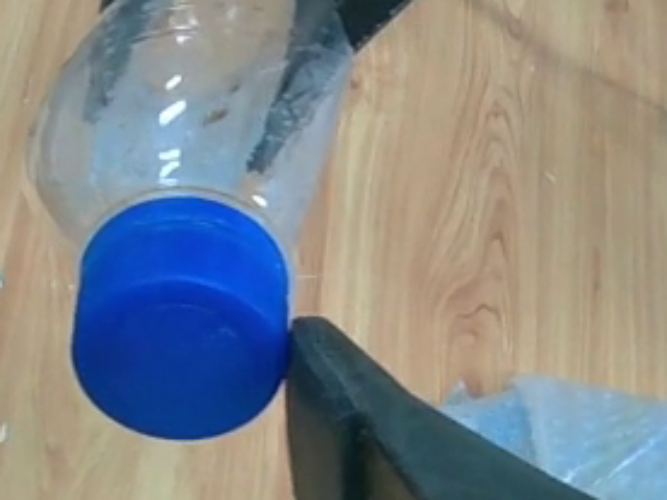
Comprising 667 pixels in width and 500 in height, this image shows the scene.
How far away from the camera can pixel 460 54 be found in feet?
1.890

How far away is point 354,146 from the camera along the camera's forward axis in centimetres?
51.9

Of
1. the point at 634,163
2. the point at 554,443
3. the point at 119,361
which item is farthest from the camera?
the point at 634,163

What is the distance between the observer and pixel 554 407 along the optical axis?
0.450 metres

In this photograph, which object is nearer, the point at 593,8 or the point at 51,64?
the point at 51,64

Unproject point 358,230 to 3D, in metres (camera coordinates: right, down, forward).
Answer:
(0.010, -0.010, 0.506)

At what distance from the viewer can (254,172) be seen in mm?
156

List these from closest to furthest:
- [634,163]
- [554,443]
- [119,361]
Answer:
[119,361]
[554,443]
[634,163]

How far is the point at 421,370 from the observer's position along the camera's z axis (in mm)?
505

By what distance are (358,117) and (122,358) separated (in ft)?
1.312

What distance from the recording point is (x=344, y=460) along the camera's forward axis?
9.6cm

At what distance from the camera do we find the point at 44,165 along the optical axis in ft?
0.544

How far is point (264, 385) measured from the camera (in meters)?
0.140

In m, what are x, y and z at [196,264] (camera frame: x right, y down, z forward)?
(-0.018, 0.002, 0.134)

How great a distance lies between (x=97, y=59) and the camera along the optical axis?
16.5 cm

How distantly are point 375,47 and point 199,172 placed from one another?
40.4 cm

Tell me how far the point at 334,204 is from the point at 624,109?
0.225 metres

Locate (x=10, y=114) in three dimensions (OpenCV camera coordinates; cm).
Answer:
(-13.6, -5.7, 42.0)

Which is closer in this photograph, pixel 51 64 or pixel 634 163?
pixel 51 64

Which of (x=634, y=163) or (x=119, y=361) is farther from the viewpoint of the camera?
(x=634, y=163)

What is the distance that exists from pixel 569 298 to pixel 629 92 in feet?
0.486

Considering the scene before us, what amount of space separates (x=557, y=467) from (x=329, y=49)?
10.65 inches

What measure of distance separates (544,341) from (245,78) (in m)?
0.417
